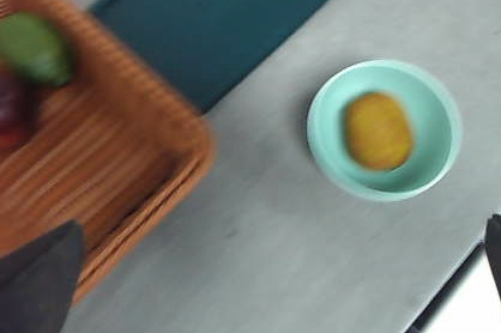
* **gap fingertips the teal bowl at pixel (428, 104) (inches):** 14.8
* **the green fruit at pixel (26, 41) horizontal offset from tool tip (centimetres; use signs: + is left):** 22.3
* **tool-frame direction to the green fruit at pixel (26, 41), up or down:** down
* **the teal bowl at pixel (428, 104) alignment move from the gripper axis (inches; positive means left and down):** (-4.8, 3.9)
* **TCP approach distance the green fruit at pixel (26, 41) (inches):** 13.8
